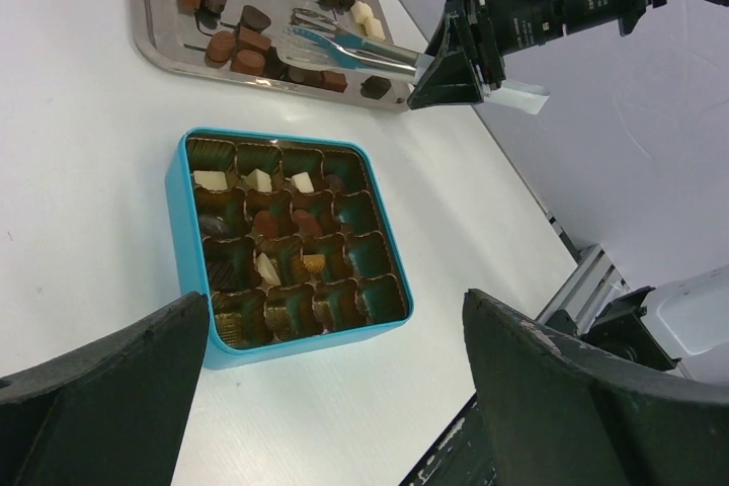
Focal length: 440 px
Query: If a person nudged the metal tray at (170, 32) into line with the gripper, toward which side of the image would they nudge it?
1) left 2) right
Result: 2)
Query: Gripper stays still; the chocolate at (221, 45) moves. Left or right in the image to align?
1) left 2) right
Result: 2)
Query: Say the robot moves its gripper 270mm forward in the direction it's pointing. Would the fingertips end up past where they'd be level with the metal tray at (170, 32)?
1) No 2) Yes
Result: 1)
